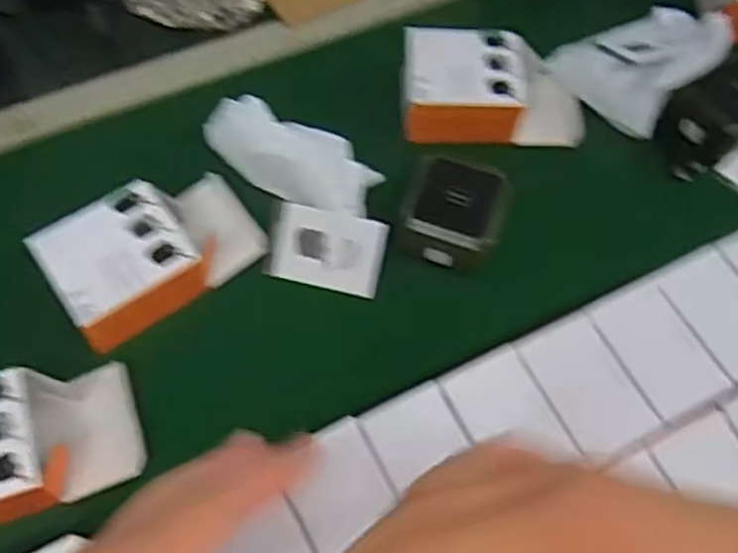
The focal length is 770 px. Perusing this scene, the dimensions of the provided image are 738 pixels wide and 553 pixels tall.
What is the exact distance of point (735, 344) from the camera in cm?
58.5

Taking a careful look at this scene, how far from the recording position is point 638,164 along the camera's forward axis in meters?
0.802

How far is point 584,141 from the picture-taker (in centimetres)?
80.8

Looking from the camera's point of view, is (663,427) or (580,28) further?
(580,28)

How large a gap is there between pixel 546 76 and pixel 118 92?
452mm

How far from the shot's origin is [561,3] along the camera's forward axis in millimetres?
881

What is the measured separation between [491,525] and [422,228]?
50.3 centimetres

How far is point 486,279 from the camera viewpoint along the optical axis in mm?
840

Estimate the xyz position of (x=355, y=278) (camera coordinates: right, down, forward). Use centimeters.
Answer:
(-1.3, 0.2, 71.8)

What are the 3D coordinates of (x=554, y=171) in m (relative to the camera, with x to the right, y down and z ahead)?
(0.196, -0.111, 0.817)

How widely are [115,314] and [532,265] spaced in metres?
0.430

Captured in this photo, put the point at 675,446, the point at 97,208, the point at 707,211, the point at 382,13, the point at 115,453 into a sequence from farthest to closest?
the point at 382,13 → the point at 707,211 → the point at 97,208 → the point at 115,453 → the point at 675,446

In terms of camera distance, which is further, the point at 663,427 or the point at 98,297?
the point at 98,297

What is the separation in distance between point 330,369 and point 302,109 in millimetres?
285

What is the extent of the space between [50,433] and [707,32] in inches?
30.03

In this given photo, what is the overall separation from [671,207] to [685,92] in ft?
0.395

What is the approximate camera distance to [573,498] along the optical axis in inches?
8.63

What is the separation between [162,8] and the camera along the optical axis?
0.852m

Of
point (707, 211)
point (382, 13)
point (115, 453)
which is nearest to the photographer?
point (115, 453)

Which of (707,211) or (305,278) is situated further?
(707,211)

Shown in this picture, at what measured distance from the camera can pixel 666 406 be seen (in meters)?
0.561

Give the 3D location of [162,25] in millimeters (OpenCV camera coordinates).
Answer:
(-235, -285, 861)

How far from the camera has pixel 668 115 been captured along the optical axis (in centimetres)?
80.4
